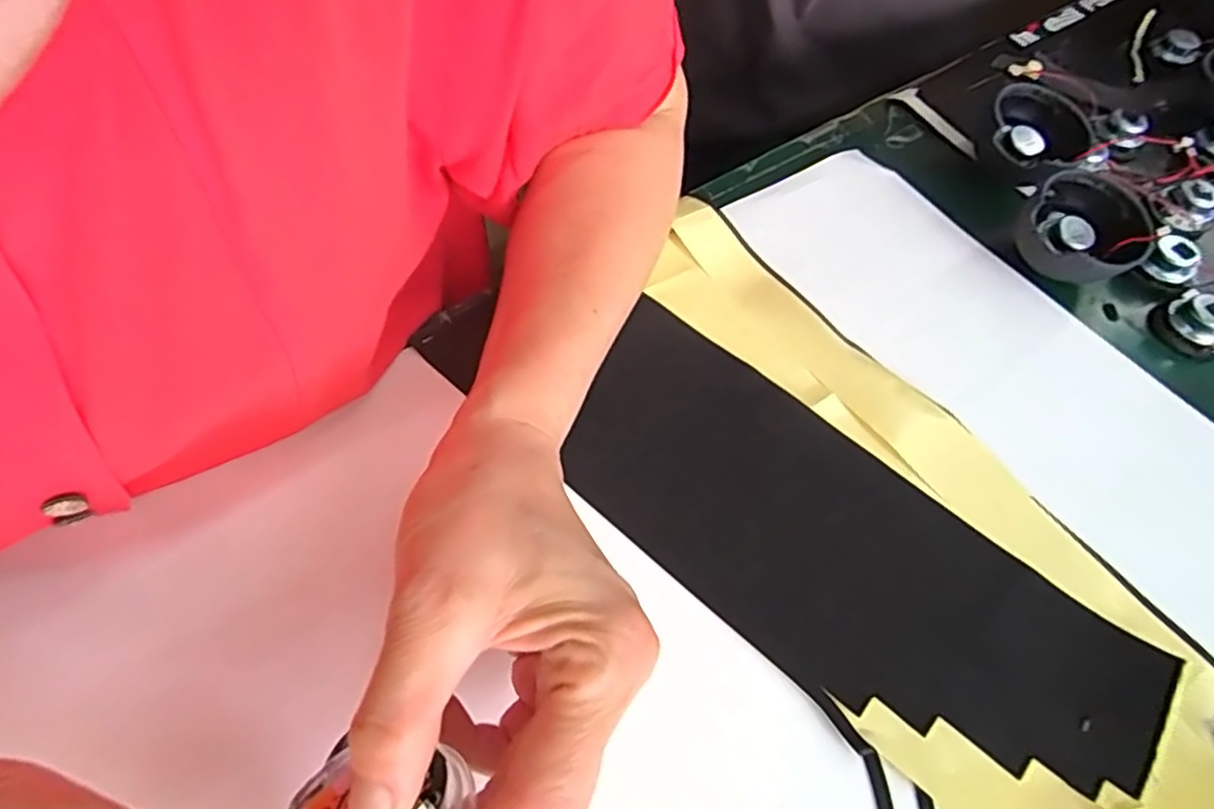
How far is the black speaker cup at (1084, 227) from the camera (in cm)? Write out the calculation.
Edge pixels: (1013, 227), (1155, 227)
Real span ~ 7.7 cm
Span in the image = 1155 - 1013 = 142 px
Focal length ~ 680 px
Distance from the camera = focal length * real span / span in the image = 680 * 7.7 / 142 = 36.9 cm
